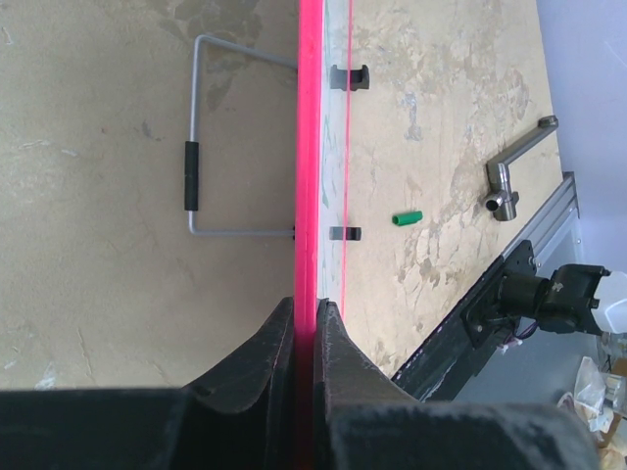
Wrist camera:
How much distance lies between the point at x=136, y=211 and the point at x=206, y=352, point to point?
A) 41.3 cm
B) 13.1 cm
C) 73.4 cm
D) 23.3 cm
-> B
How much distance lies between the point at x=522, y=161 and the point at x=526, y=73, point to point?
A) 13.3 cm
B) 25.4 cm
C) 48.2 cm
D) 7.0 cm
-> A
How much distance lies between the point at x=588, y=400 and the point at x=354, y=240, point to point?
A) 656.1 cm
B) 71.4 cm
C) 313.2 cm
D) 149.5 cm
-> B
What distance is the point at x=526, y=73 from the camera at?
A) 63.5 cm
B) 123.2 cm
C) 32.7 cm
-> A
